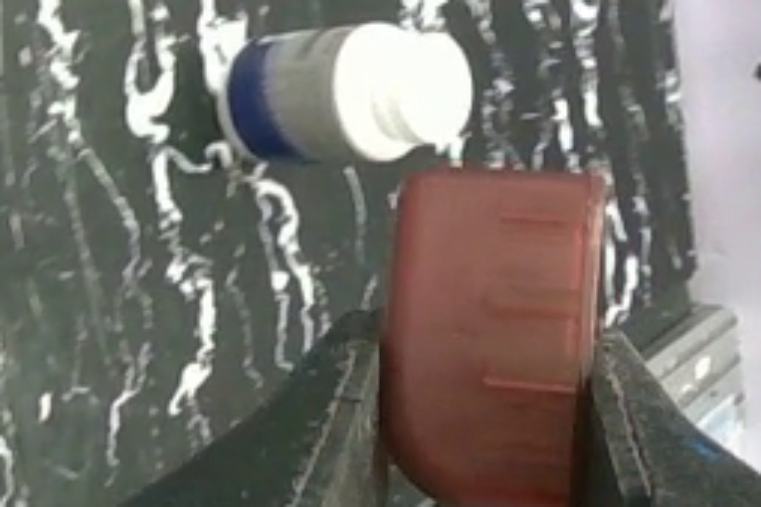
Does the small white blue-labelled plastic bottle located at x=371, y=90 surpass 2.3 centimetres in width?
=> yes
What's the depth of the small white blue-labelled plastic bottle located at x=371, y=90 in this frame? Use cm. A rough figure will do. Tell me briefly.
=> The depth of the small white blue-labelled plastic bottle located at x=371, y=90 is 41 centimetres.
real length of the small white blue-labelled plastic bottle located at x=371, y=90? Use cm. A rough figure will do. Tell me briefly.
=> Along its longest axis, the small white blue-labelled plastic bottle located at x=371, y=90 measures 10 centimetres.
